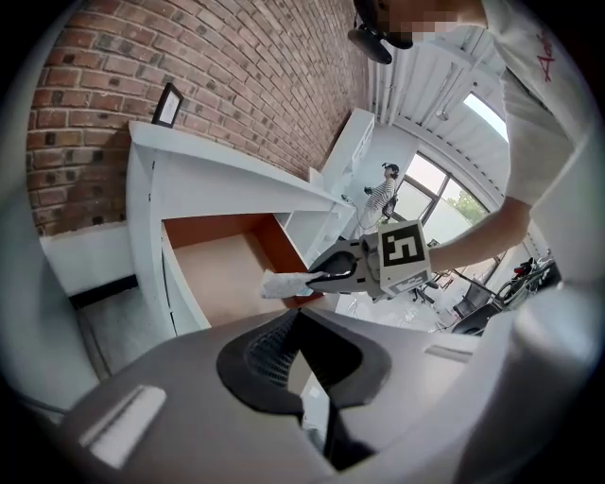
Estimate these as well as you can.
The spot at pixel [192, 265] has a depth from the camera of 0.248 m.
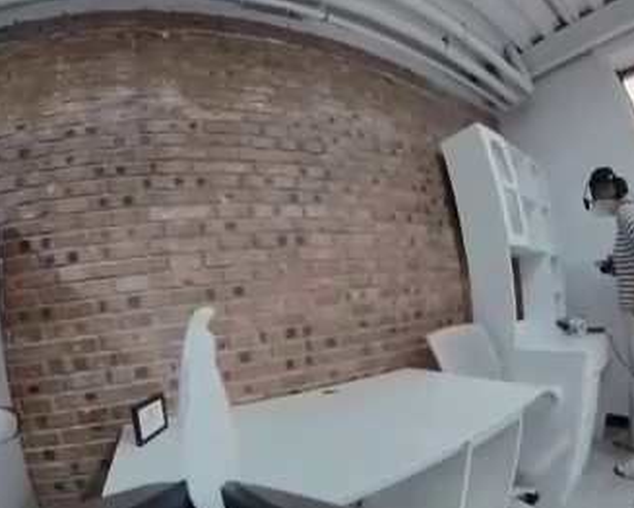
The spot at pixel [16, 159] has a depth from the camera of 0.705 m.
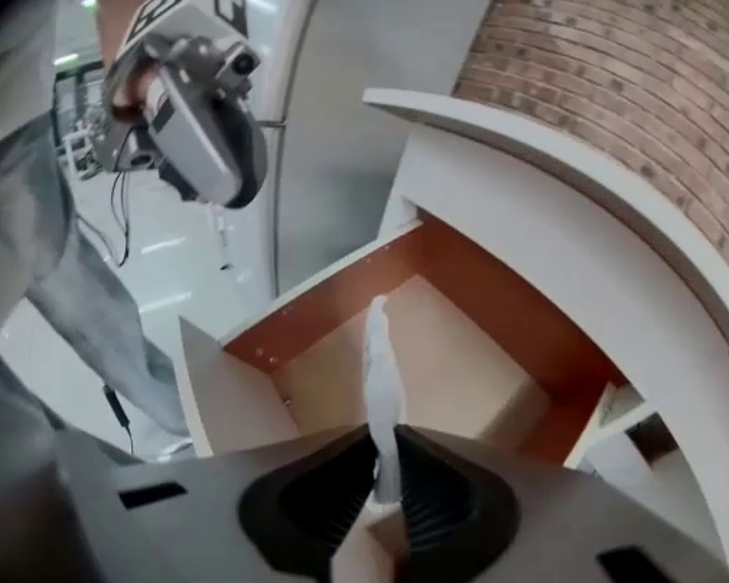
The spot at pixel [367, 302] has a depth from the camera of 0.303 m.
